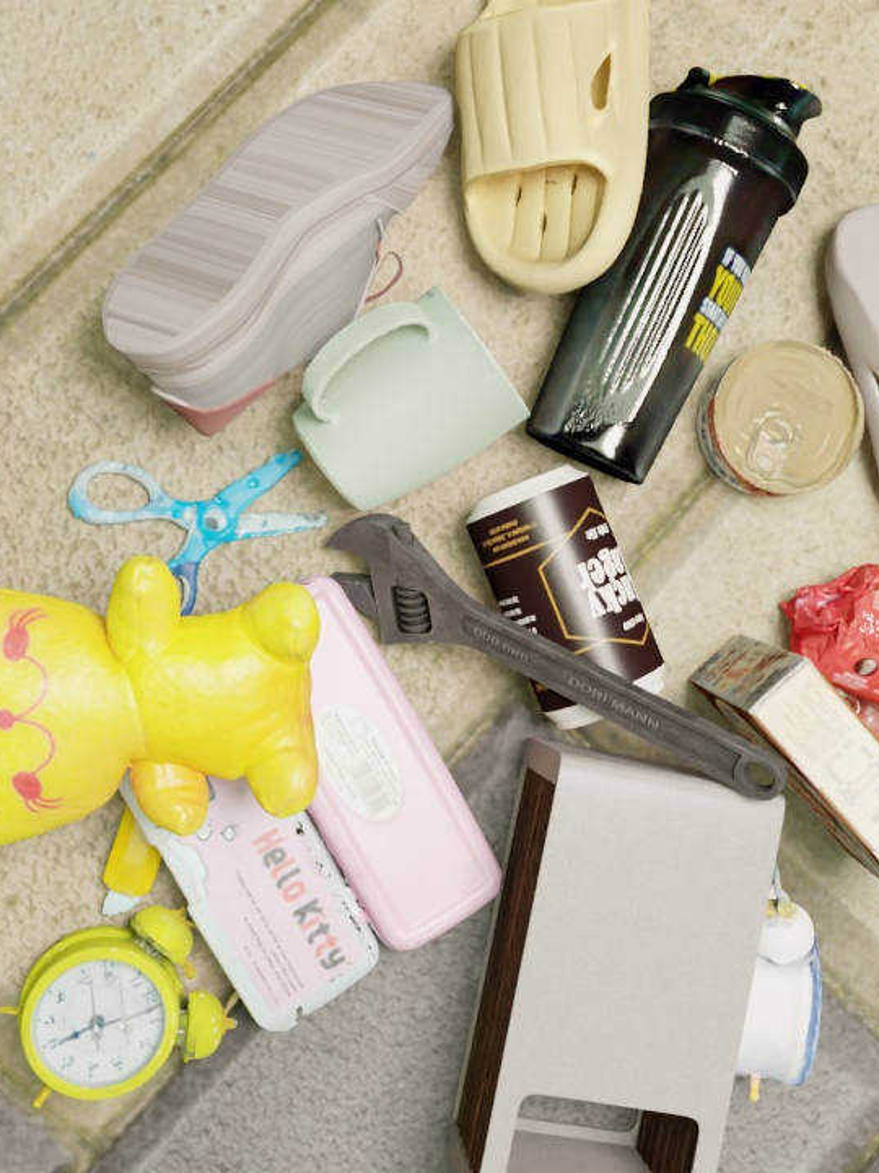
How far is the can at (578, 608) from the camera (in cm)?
79.7
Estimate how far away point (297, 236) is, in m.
0.733
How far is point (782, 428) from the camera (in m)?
0.812
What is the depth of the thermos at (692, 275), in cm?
80.3
